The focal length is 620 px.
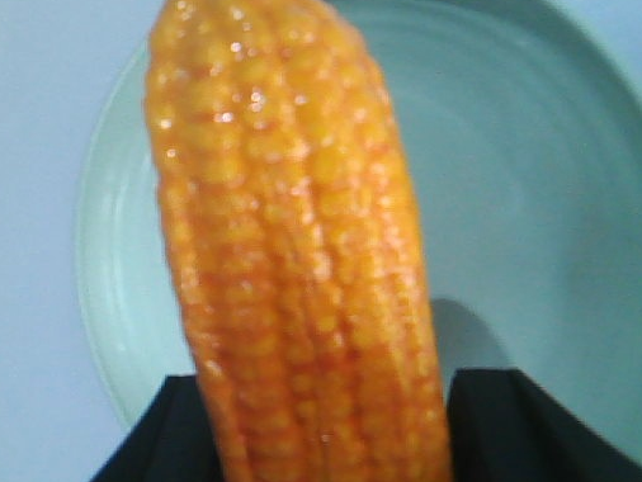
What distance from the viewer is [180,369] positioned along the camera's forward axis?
236mm

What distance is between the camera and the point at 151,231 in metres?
0.240

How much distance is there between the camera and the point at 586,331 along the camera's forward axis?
0.178m

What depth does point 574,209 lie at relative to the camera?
0.593ft

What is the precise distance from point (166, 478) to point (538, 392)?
0.057 m

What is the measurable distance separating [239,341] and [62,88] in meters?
0.218

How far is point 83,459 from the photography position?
0.266m

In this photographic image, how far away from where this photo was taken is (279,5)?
87 mm

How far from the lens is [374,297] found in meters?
0.084

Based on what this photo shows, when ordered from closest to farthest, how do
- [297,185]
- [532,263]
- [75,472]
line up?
[297,185], [532,263], [75,472]

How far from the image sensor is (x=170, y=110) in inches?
3.36

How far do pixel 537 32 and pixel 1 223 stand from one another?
0.232m

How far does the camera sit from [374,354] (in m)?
0.084

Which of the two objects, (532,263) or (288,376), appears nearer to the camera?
(288,376)

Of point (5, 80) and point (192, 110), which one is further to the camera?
point (5, 80)

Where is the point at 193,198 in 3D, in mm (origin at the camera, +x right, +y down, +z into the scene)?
(-17, -6, 85)

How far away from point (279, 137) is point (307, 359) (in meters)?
0.030

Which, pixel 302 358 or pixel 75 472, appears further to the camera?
pixel 75 472

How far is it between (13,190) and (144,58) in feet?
0.329

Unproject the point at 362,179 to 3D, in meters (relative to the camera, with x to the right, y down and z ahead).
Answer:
(0.006, -0.008, 0.084)

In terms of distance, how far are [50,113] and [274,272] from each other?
221 millimetres

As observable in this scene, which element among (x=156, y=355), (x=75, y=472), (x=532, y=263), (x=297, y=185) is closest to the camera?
(x=297, y=185)

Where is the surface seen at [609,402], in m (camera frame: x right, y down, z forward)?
(0.078, 0.044, 0.168)
